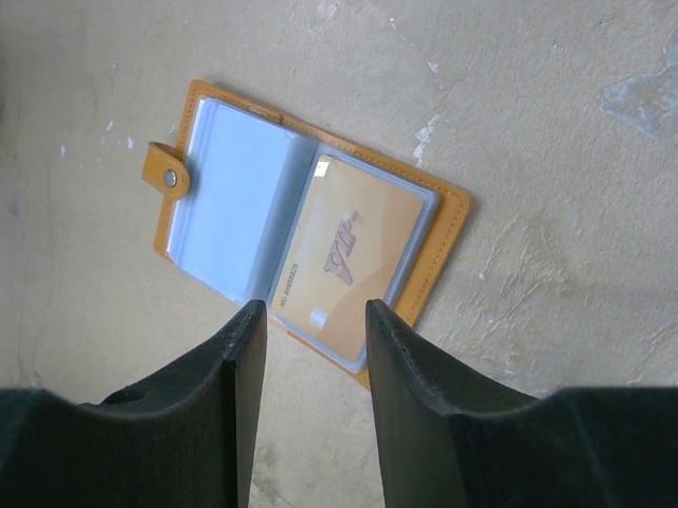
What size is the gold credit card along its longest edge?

Approx. 8.4 centimeters

